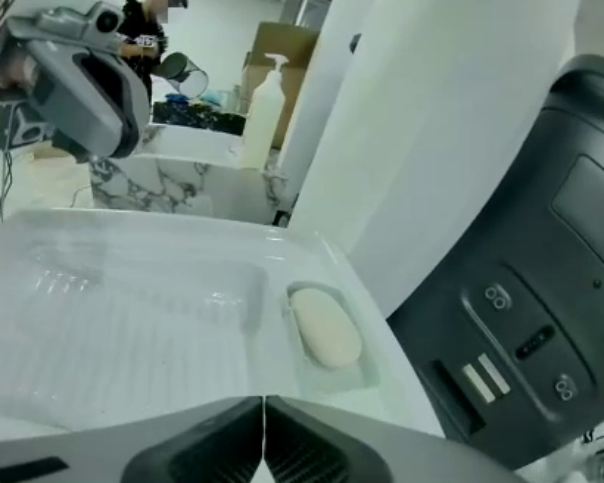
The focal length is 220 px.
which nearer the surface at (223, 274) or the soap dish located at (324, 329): soap dish located at (324, 329)
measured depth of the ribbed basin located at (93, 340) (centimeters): 14
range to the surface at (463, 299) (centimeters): 42
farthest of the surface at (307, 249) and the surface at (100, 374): surface at (307, 249)
